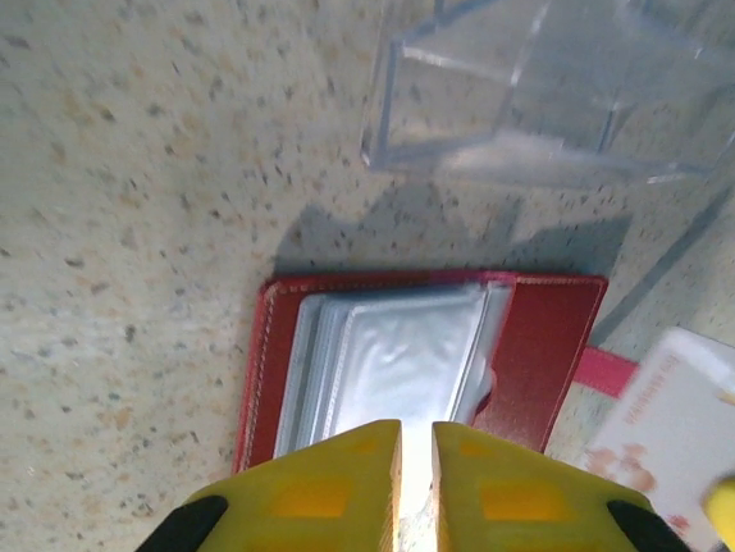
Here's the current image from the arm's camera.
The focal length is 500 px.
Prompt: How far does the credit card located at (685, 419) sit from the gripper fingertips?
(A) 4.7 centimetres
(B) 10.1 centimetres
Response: B

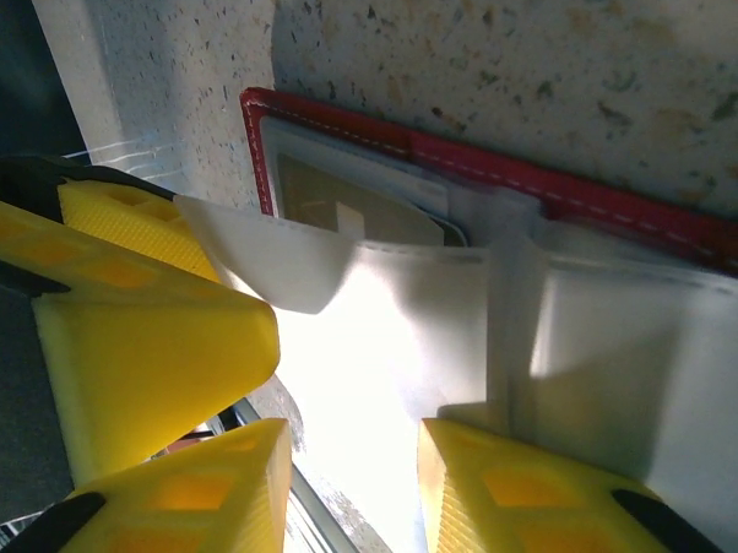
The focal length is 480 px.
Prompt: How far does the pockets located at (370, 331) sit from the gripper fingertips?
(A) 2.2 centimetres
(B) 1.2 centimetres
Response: A

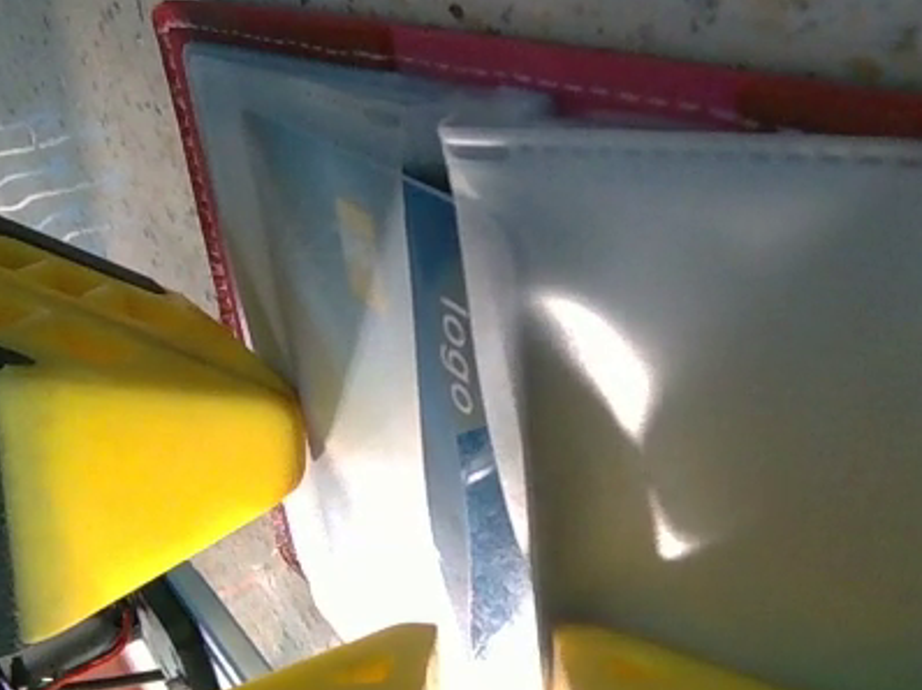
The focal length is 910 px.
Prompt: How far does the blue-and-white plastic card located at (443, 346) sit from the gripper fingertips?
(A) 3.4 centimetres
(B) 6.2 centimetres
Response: A

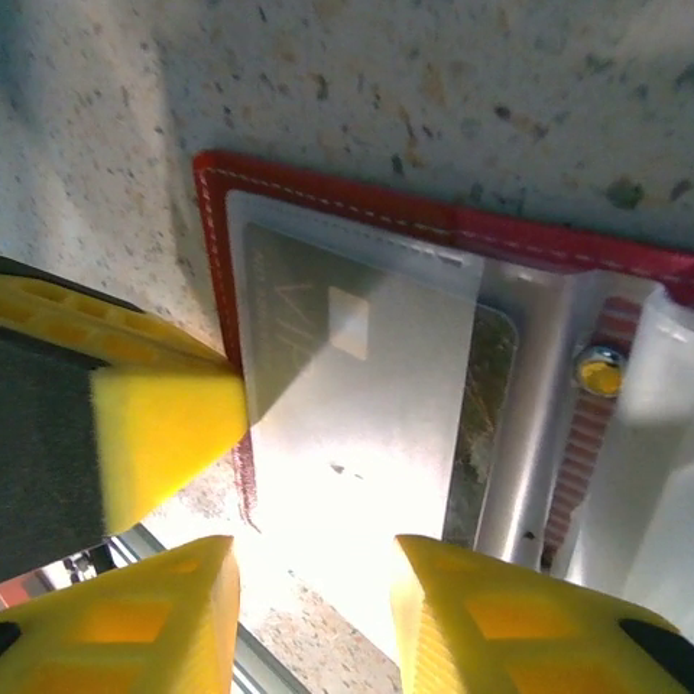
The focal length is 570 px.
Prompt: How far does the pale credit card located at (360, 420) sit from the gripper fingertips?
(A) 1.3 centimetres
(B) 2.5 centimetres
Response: B

